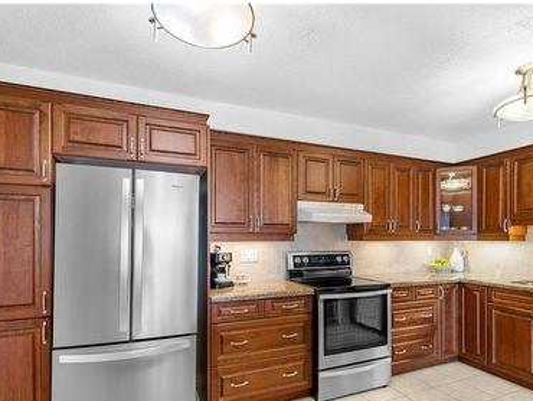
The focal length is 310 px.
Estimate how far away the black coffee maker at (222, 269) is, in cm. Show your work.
Endpoints: (217, 244), (219, 288)
True span ≈ 37.5 cm
Span in pixels = √((219 − 217)² + (288 − 244)²) = 44 px
Distance from the camera = focal length × true span / span in pixels = 310 × 37.5 / 44 = 264.2 cm
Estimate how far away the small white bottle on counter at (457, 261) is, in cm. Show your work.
Endpoints: (457, 247), (457, 272)
True span ≈ 30.5 cm
Span in pixels = 272 − 247 = 25 px
Distance from the camera = focal length × true span / span in pixels = 310 × 30.5 / 25 = 378.2 cm
